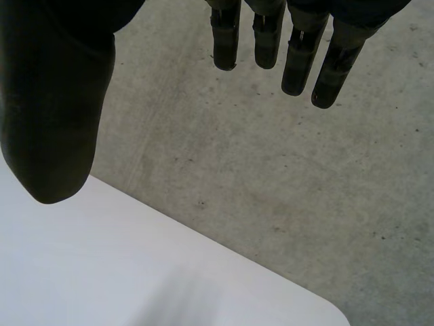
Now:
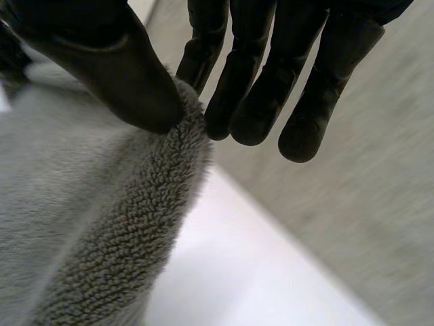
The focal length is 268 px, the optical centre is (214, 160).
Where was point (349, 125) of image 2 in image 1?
[215, 116]
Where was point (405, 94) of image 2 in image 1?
[250, 82]
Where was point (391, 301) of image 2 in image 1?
[280, 253]
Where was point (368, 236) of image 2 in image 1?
[252, 205]
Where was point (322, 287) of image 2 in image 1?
[226, 262]
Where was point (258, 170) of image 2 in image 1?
[146, 174]
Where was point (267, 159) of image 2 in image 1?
[152, 161]
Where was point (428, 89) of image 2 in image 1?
[264, 76]
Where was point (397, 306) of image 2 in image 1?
[285, 254]
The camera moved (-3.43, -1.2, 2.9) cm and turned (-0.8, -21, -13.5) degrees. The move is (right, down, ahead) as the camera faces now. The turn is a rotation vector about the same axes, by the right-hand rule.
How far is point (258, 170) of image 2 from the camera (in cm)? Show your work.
In image 1: (146, 174)
Lens distortion: small
Without the rotation = (146, 174) rotated by (0.8, 21, 13.5) degrees = (244, 166)
Shift in x = 244 − 258 = -14 px
Pixels from centre = 244 − 214 = 30 px
Depth = (focal length × move right − pixels from centre × move ahead) / shift = (268 × (-3.43) − 30 × 2.9) / (-14) = (-919.24 − 87) / (-14) = -1006.24 / (-14) = 71.9 cm
